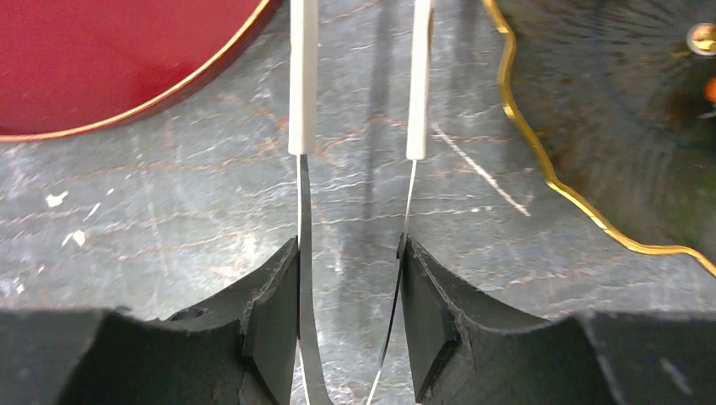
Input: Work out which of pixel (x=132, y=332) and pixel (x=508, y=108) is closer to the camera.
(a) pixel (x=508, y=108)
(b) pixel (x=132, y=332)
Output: (b)
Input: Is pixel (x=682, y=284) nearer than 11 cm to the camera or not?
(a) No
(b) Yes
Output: (a)
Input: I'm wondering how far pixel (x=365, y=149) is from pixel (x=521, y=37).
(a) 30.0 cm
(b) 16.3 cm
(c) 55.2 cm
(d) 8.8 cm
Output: (d)
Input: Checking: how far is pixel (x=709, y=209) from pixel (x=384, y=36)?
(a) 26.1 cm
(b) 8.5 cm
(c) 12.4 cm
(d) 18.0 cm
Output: (d)
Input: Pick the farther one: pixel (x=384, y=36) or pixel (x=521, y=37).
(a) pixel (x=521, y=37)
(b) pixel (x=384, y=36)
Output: (b)
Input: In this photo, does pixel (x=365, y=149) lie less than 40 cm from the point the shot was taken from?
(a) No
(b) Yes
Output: (b)
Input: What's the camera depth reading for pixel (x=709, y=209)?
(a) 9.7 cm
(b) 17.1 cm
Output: (b)
